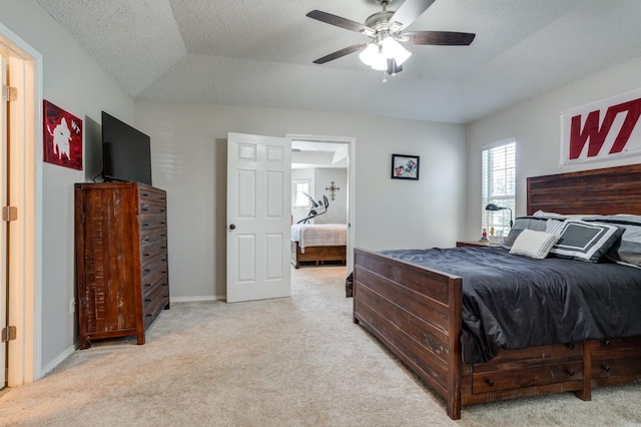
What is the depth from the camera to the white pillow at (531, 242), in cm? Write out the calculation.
Edges: (509, 252), (559, 236)
Physical size parallel to the image plane: about 41.8 cm
Apparent size = sqrt((559 - 509)^2 + (252 - 236)^2) = 52 px
Focal length: about 320 px
Distance from the camera = focal length * physical size / apparent size = 320 * 41.8 / 52 = 257.2 cm
